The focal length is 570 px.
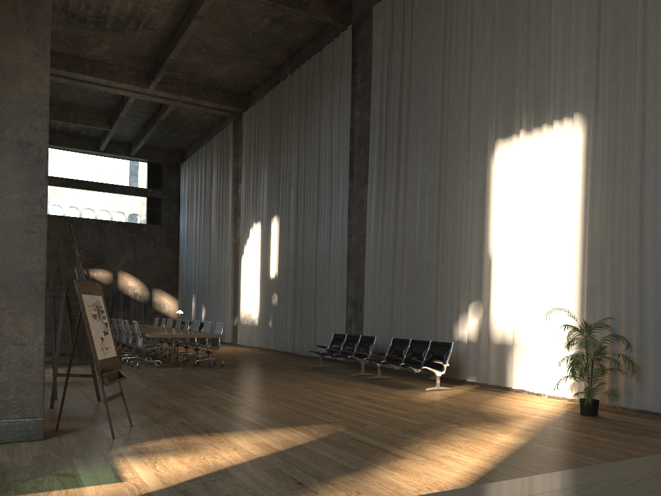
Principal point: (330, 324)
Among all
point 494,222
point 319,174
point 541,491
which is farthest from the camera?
point 319,174

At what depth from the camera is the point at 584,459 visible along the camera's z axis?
17.0 ft

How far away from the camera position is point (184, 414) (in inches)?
273

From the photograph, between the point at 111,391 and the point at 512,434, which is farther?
the point at 111,391

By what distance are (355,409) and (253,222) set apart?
45.2 ft

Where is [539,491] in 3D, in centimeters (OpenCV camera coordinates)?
(113, 90, 307)

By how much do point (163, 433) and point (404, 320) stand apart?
749 cm

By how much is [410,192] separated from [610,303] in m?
5.37

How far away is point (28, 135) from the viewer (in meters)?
5.23

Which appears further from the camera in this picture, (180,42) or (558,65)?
(180,42)

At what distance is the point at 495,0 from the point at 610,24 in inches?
106

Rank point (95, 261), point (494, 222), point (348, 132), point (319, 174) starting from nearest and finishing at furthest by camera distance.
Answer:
point (494, 222) → point (348, 132) → point (319, 174) → point (95, 261)

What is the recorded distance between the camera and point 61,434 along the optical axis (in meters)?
5.65

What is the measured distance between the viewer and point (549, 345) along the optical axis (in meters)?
9.03

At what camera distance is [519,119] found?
956 centimetres

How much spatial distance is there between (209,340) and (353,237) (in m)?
12.1

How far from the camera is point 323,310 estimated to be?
15572mm

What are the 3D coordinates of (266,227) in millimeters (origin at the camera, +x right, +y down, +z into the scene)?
(-2120, -3258, 18917)

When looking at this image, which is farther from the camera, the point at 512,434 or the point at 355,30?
the point at 355,30

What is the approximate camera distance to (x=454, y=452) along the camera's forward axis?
5315 millimetres

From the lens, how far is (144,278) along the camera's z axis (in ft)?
94.1

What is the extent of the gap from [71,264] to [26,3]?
23777mm

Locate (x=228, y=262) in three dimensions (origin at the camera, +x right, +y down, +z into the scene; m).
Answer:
(-3.99, -2.44, 22.28)
